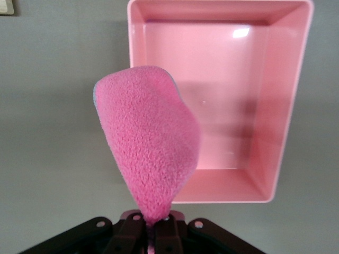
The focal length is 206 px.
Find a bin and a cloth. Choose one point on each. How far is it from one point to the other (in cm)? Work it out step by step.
Bin: at (286, 106), depth ~ 32.2 cm
Cloth: at (151, 153), depth ~ 12.8 cm
Offset across the image ~ 20.1 cm
Depth offset = 32.2 - 12.8 = 19.4 cm
Total distance = sqrt(offset across the image**2 + depth offset**2) = sqrt(20.1**2 + 19.4**2) = 27.9 cm
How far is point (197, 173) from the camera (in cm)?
44.0
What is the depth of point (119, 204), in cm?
48.5
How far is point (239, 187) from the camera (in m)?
0.40
